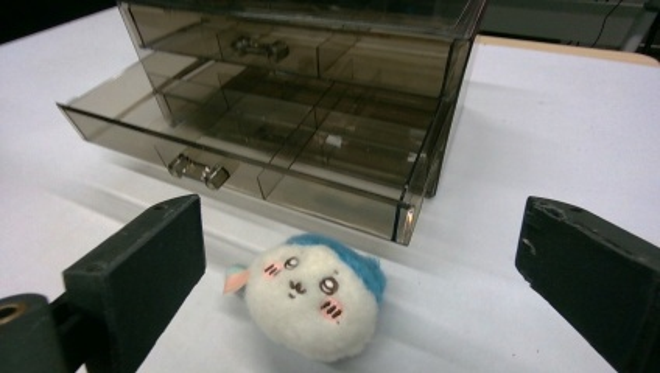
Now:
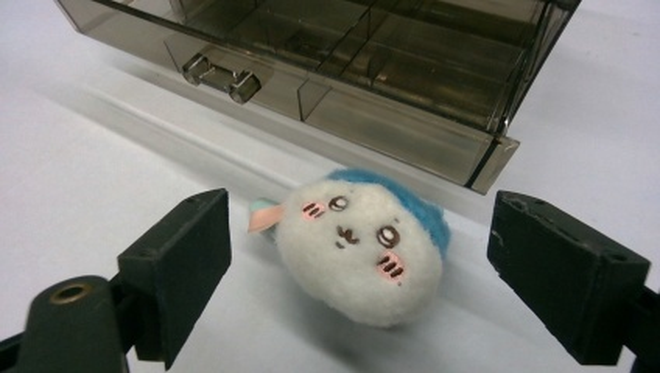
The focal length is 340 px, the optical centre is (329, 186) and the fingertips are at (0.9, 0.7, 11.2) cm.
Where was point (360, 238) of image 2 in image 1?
[307, 288]
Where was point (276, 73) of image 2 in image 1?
[241, 164]
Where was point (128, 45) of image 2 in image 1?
[125, 148]
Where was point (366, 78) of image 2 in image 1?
[321, 156]
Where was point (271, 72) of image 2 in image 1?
[237, 163]
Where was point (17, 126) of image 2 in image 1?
[29, 221]
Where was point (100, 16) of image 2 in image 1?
[101, 127]
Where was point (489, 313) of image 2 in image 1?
[426, 345]
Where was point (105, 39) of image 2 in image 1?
[106, 144]
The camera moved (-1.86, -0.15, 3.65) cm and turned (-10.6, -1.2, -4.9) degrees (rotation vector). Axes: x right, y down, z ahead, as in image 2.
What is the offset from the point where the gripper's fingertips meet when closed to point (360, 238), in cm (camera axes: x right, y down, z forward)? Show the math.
Match in image 1: (307, 288)
Lens distortion: small
With the camera's turn undone = (307, 288) rotated by (10.6, 1.2, 4.9) degrees = (309, 220)
Shift in x = 309 - 360 = -51 px
Pixels from centre = 309 - 329 = -20 px
Depth = (focal length * move right - pixels from centre * move ahead) / shift = (340 * (-1.86) - (-20) * 3.65) / (-51) = (-632.4 - (-73)) / (-51) = -559.4 / (-51) = 11.0 cm
Right of the camera = (x - centre x) * depth / focal length = (360 - 329) * 11.0 / 340 = 1.0 cm
Down from the camera = (y - centre y) * depth / focal length = (238 - 186) * 11.0 / 340 = 1.7 cm
Offset = (right, down, depth) - fingertips = (1.0, 1.7, 11.0) - (0.9, 0.7, 11.2) = (0.1, 1.0, -0.2) cm
Between the fingers? yes
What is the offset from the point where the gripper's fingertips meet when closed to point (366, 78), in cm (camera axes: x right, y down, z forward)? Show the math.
Match in image 1: (321, 156)
Lens distortion: small
With the camera's turn undone = (321, 156) rotated by (10.6, 1.2, 4.9) degrees = (333, 91)
Shift in x = 333 - 366 = -33 px
Pixels from centre = 333 - 329 = 4 px
Depth = (focal length * move right - pixels from centre * move ahead) / shift = (340 * (-1.86) - 4 * 3.65) / (-33) = (-632.4 - 14.6) / (-33) = -647 / (-33) = 19.6 cm
Right of the camera = (x - centre x) * depth / focal length = (366 - 329) * 19.6 / 340 = 2.1 cm
Down from the camera = (y - centre y) * depth / focal length = (78 - 186) * 19.6 / 340 = -6.2 cm
Offset = (right, down, depth) - fingertips = (2.1, -6.2, 19.6) - (0.9, 0.7, 11.2) = (1.2, -6.9, 8.4) cm
Between the fingers? no
